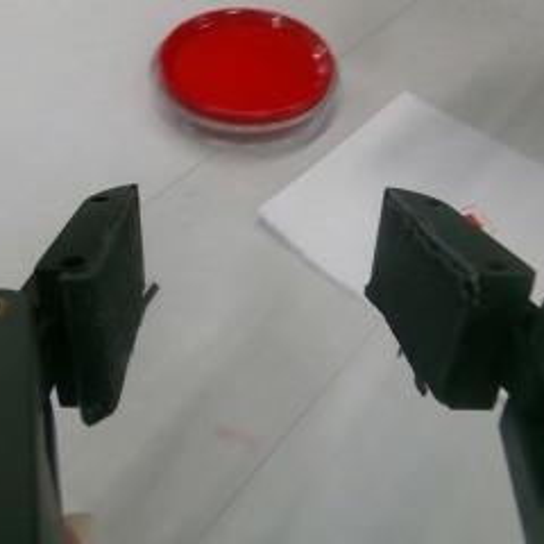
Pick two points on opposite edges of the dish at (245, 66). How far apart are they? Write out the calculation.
Real span: about 7.4 cm
Opposite edges: (157, 72), (336, 72)
Apparent span = 336 - 157 = 179 px
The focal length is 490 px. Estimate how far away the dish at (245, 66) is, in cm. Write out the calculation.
Distance = focal length * real span / apparent span = 490 * 7.4 / 179 = 20.3 cm
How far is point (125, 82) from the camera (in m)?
0.220
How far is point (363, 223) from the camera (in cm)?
18.0
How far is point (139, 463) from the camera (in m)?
0.134
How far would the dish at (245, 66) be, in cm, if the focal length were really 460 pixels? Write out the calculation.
Distance = focal length * real span / apparent span = 460 * 7.4 / 179 = 19.0 cm
